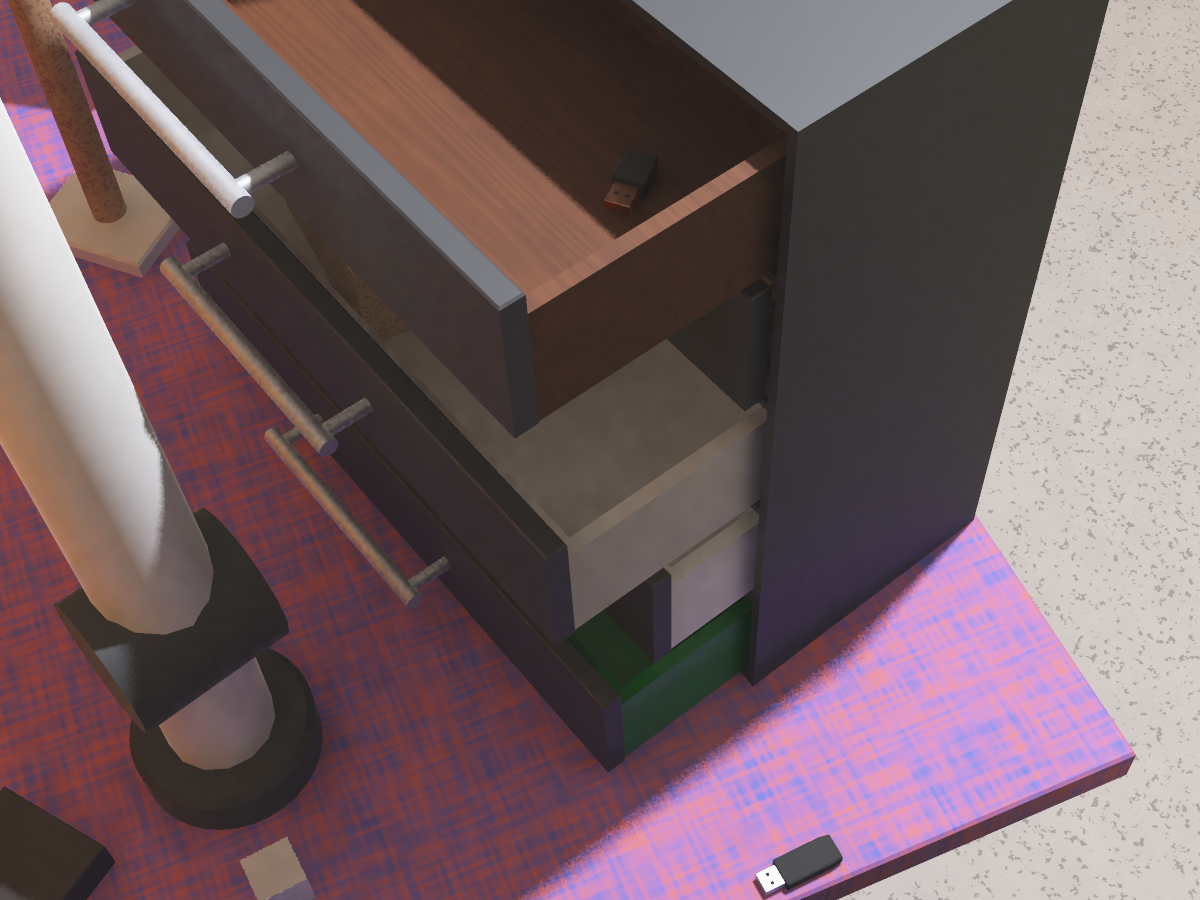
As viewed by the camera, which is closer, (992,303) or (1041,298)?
(992,303)

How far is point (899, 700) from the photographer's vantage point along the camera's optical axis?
988 mm

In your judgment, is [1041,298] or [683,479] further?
[1041,298]

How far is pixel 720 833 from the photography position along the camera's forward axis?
37.16 inches

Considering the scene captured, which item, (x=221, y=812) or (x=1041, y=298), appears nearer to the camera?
(x=221, y=812)

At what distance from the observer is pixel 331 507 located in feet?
3.341

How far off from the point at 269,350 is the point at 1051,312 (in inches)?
56.16

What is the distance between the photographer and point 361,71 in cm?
79.1

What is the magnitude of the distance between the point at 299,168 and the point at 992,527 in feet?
4.899

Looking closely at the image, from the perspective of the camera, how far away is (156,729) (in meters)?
0.954

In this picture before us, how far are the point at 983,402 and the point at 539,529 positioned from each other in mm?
307

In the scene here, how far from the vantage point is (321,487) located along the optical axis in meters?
1.027

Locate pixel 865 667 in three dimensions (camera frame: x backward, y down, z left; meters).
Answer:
(-1.001, 0.128, -0.156)

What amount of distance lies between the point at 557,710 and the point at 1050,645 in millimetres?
293

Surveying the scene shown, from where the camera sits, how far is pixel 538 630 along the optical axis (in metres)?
0.926

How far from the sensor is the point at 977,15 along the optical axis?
0.673m

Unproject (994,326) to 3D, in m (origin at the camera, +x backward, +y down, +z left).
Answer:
(-0.881, -0.064, -0.204)

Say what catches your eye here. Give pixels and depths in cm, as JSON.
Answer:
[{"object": "plug", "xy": [800, 865], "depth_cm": 92.2}]
